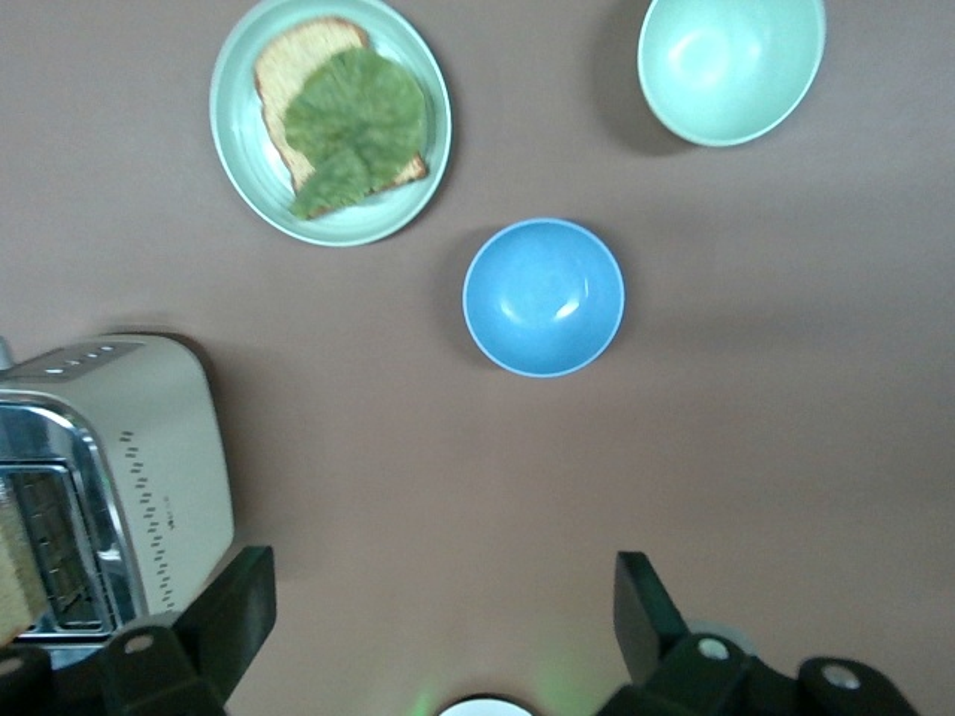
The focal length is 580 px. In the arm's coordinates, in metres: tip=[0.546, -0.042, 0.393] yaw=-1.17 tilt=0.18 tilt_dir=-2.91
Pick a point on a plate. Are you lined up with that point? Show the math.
Plate: pixel (249, 160)
Going straight down, the gripper lands at: (482, 328)
Offset right in the image ≈ -0.197 m
Offset up in the image ≈ 0.148 m
Image right, in the arm's axes = (cos(yaw), sin(yaw)) = (cos(-1.17), sin(-1.17)) = (0.390, -0.921)
Image up, in the arm's axes = (-sin(yaw), cos(yaw)) = (0.921, 0.390)
Move = offset right × image right + offset up × image up = -0.197 × (0.390, -0.921) + 0.148 × (0.921, 0.390) = (0.059, 0.239) m
New position = tip + move = (0.546, -0.042) + (0.059, 0.239) = (0.605, 0.197) m
Length of the move = √(0.059² + 0.239²) = 0.246 m
Lined up (within 0.02 m)? 0.246 ≥ 0.02, so no
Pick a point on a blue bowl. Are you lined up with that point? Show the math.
Blue bowl: pixel (545, 282)
Going straight down, the gripper lands at: (482, 328)
Offset right in the image ≈ 0.058 m
Offset up in the image ≈ 0.034 m
Image right, in the arm's axes = (cos(yaw), sin(yaw)) = (cos(-1.17), sin(-1.17)) = (0.390, -0.921)
Image up, in the arm's axes = (-sin(yaw), cos(yaw)) = (0.921, 0.390)
Move = offset right × image right + offset up × image up = 0.058 × (0.390, -0.921) + 0.034 × (0.921, 0.390) = (0.054, -0.040) m
New position = tip + move = (0.546, -0.042) + (0.054, -0.040) = (0.600, -0.082) m
Length of the move = √(0.054² + (-0.040)²) = 0.067 m
Lined up (within 0.02 m)? 0.067 ≥ 0.02, so no
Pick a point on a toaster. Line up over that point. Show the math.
Toaster: pixel (114, 476)
Going straight down, the gripper lands at: (482, 328)
Offset right in the image ≈ -0.267 m
Offset up in the image ≈ -0.080 m
Image right, in the arm's axes = (cos(yaw), sin(yaw)) = (cos(-1.17), sin(-1.17)) = (0.390, -0.921)
Image up, in the arm's axes = (-sin(yaw), cos(yaw)) = (0.921, 0.390)
Move = offset right × image right + offset up × image up = -0.267 × (0.390, -0.921) + (-0.080) × (0.921, 0.390) = (-0.178, 0.215) m
New position = tip + move = (0.546, -0.042) + (-0.178, 0.215) = (0.368, 0.173) m
Length of the move = √((-0.178)² + 0.215²) = 0.279 m
Lined up already (within 0.02 m)? 0.279 ≥ 0.02, so no
